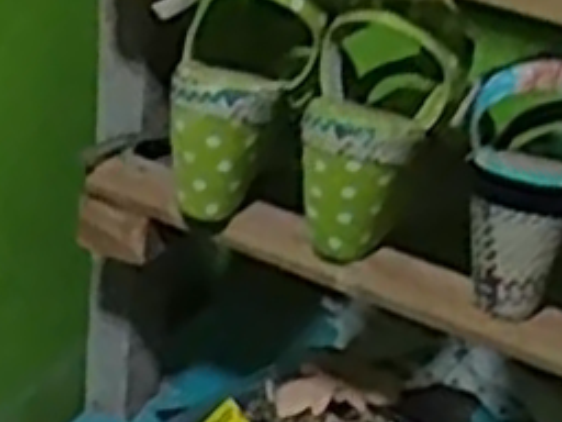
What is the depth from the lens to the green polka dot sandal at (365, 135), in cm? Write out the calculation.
Edge pixels: (425, 29), (316, 254)
Actual span across the view ≈ 13.9 cm
Span in pixels = √((425 − 316)² + (254 − 29)²) = 250 px
Focal length ≈ 1450 px
Distance from the camera = focal length × actual span / span in pixels = 1450 × 13.9 / 250 = 80.6 cm
